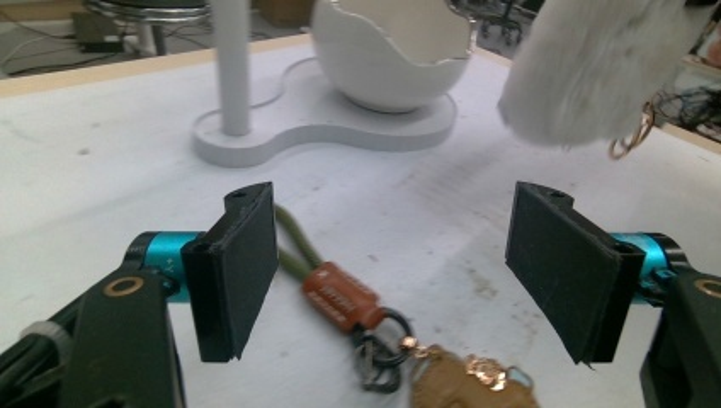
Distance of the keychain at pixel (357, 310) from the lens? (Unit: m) 0.169 m
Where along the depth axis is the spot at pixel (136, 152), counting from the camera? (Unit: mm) 247 mm
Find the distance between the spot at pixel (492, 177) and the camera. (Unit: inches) 11.8 in
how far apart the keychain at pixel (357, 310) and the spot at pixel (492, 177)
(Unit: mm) 184 mm
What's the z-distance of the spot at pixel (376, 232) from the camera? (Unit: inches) 9.0 in
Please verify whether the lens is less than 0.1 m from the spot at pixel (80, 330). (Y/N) Y
